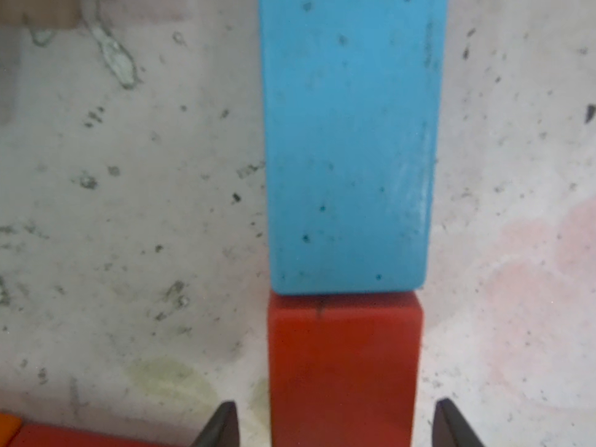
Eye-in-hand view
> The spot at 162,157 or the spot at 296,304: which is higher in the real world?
the spot at 296,304
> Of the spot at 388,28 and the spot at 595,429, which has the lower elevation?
the spot at 595,429
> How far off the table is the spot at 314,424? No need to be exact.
3 cm
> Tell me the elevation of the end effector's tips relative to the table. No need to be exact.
2 cm
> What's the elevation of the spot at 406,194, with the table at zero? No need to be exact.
3 cm
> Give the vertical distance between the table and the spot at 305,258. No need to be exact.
3 cm
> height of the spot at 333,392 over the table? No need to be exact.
3 cm
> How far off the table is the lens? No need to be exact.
9 cm
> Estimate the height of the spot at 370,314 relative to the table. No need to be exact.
3 cm
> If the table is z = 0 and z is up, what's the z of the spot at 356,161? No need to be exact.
3 cm
